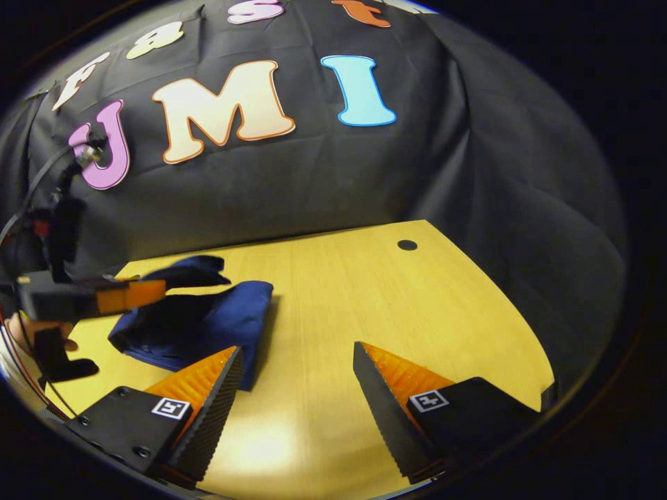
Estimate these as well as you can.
**distance from the yellow wooden table at (x=406, y=312) to point (x=390, y=290)? Use cm. Answer in a sentence. (Use "null" if it's out of view.)**
The actual distance between the yellow wooden table at (x=406, y=312) and point (x=390, y=290) is close to 7 centimeters.

